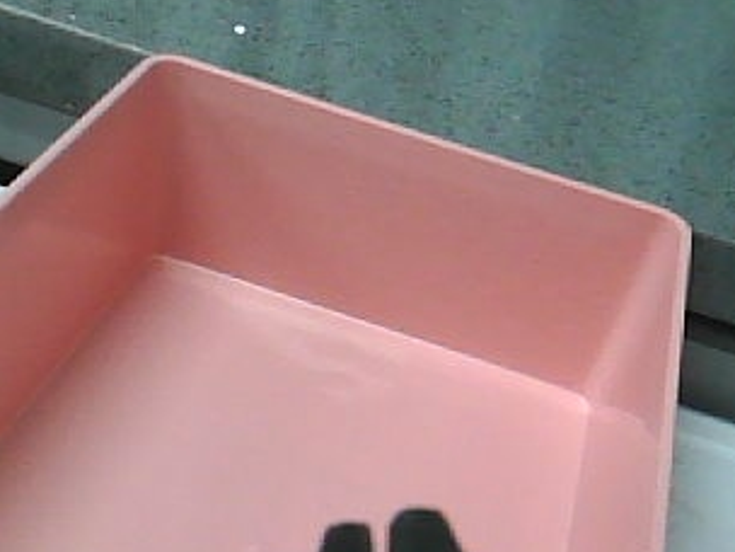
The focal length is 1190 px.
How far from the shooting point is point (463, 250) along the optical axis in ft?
1.700

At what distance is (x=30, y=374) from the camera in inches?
18.02

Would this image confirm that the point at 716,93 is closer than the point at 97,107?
No

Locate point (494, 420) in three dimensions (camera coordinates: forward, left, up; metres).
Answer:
(0.517, -0.055, -0.063)

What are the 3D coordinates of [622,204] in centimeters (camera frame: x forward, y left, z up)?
(49.0, -10.5, 2.9)

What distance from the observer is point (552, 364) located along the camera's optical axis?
539 mm

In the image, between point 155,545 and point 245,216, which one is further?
point 245,216

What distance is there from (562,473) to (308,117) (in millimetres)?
184

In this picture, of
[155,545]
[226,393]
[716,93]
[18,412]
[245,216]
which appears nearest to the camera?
[155,545]

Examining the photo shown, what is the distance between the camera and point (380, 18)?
0.611m

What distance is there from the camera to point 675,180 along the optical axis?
0.536 metres

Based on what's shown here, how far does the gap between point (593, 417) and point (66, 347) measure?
8.88 inches

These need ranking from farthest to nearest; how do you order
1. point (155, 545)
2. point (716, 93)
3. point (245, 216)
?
1. point (716, 93)
2. point (245, 216)
3. point (155, 545)

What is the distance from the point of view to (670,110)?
0.594m

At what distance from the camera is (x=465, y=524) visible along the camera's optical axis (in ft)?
1.522

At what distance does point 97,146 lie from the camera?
0.465m

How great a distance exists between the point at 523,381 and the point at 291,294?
0.114 m

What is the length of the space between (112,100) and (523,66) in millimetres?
224

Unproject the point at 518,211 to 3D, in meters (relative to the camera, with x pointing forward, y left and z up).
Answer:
(0.502, -0.064, 0.027)

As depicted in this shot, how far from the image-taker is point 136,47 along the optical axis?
1.729 ft

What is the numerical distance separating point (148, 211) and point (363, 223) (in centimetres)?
9.7

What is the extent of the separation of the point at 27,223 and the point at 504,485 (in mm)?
214

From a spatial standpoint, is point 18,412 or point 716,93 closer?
point 18,412
